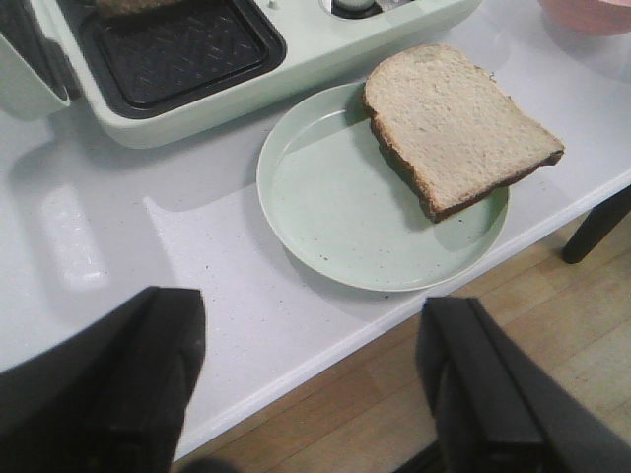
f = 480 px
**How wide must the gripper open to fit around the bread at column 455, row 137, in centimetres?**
10.5 centimeters

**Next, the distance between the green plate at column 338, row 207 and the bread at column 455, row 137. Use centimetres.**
10.1 centimeters

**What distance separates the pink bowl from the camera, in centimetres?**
41.8 centimeters

